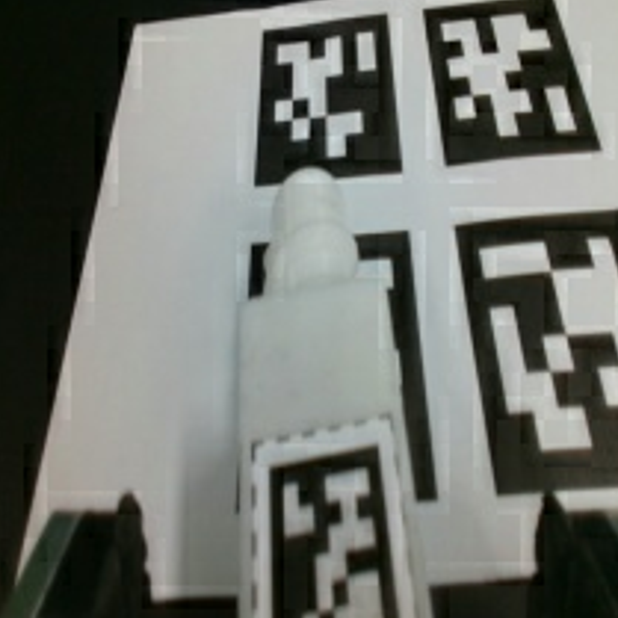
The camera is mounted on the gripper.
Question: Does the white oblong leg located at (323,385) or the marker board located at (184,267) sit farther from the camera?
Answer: The marker board is farther.

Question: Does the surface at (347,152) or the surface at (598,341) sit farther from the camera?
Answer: The surface at (347,152) is farther.

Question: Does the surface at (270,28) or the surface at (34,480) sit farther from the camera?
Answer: The surface at (270,28) is farther.

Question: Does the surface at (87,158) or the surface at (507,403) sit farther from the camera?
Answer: The surface at (87,158) is farther.

